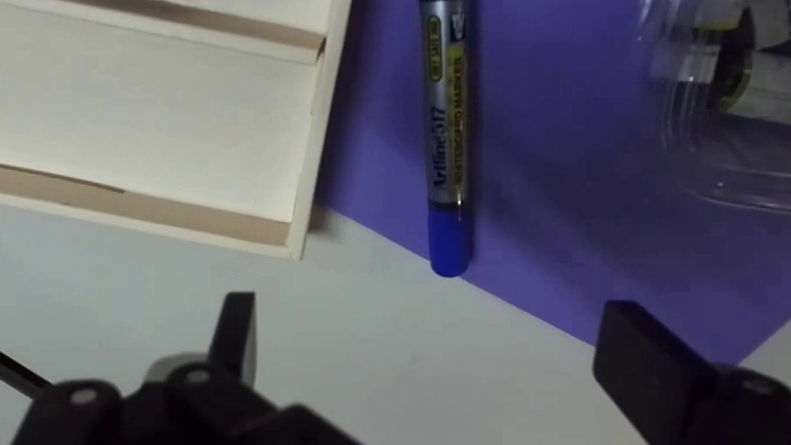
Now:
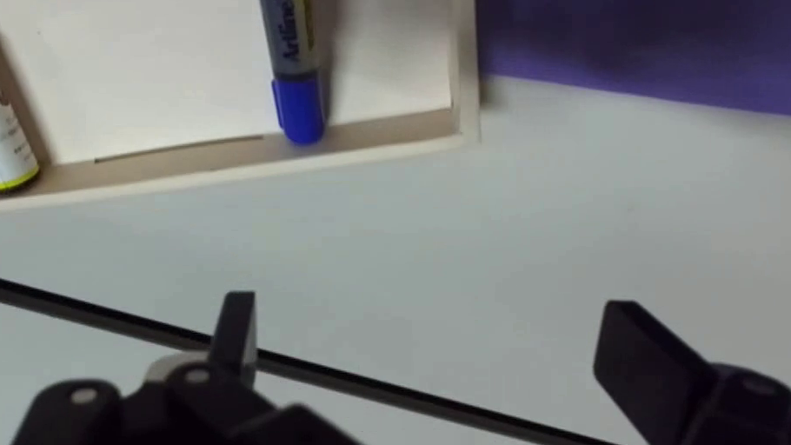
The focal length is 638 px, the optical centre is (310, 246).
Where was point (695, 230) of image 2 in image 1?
[460, 392]
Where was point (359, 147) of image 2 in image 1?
[204, 229]
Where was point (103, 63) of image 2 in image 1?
[3, 78]
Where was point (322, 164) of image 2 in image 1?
[167, 233]
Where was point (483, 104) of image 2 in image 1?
[314, 229]
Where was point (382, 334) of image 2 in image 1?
hidden
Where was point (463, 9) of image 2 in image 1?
[313, 149]
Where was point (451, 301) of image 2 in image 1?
hidden
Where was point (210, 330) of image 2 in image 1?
[15, 354]
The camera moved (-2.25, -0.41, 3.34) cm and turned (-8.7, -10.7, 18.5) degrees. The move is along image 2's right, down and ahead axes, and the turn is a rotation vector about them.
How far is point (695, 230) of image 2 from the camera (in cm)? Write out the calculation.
Same point in image 1: (460, 392)
Lens distortion: small
With the camera's turn undone = (460, 392) rotated by (8.7, 10.7, -18.5) degrees = (613, 223)
Parallax in x = 613 - 695 = -82 px
Pixels from centre = 613 - 310 = 303 px
Depth = (focal length · move right - pixels from centre · move ahead) / parallax = (638 · (-2.25) - 303 · 3.34) / (-82) = (-1435.5 - 1012.02) / (-82) = -2447.52 / (-82) = 29.8 cm
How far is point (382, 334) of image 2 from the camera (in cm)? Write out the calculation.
Same point in image 1: hidden, so can't triangulate
Estimated depth ≈ 35.5 cm
